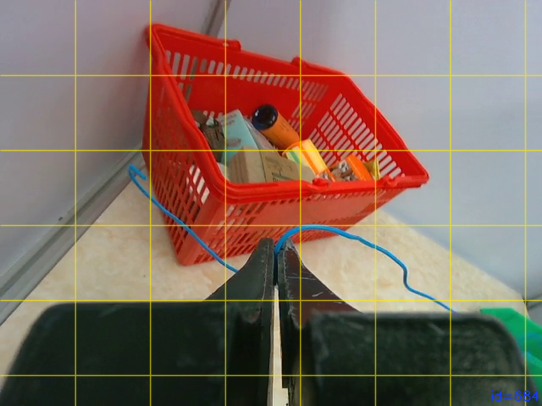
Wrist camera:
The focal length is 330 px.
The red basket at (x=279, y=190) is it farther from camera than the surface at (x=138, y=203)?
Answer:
no
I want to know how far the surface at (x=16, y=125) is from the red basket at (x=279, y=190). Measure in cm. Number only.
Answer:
26.5
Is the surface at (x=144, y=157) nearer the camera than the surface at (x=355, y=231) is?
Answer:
yes
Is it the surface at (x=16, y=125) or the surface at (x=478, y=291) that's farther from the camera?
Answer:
surface at (x=478, y=291)
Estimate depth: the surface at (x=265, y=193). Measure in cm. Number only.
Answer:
37.1
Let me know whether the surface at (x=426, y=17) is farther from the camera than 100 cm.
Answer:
no
